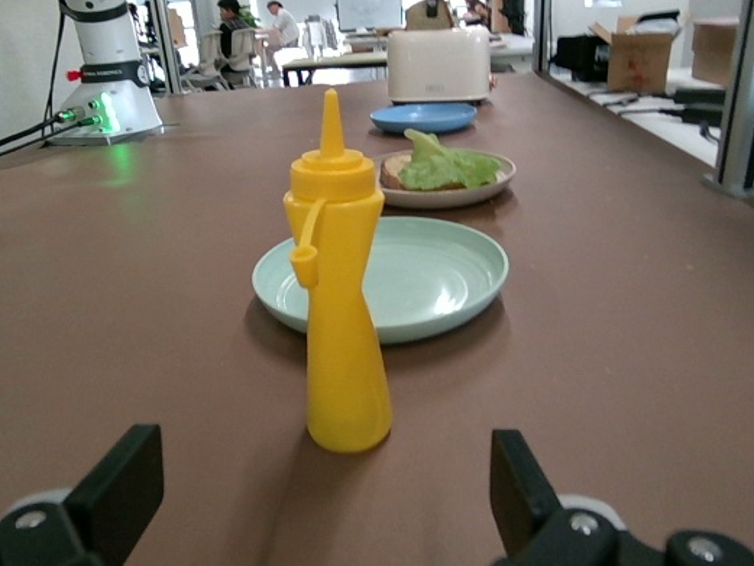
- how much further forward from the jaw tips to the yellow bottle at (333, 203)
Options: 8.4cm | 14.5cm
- 8.4cm
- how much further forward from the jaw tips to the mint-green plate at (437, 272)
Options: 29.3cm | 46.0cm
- 29.3cm
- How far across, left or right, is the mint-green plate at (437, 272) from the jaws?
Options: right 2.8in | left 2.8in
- right 2.8in
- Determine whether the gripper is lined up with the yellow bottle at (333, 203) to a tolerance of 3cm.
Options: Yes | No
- No
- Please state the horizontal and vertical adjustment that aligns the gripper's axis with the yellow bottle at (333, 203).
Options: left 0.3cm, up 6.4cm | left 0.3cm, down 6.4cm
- left 0.3cm, up 6.4cm
